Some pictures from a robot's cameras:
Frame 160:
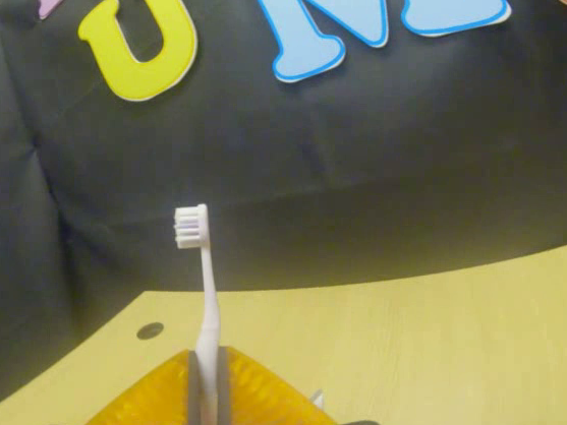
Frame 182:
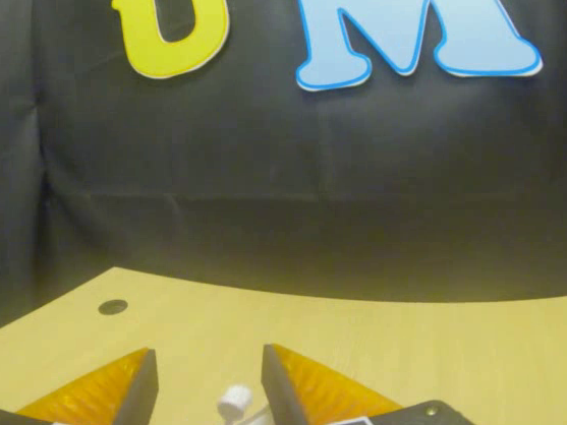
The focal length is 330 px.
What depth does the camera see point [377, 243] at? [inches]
18.7 in

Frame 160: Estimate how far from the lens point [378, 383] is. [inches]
11.3 in

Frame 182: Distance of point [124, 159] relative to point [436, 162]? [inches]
22.9 in

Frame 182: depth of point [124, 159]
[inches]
24.3 in

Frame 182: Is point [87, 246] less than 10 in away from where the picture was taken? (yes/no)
No

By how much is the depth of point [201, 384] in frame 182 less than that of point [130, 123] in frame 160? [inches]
11.0 in

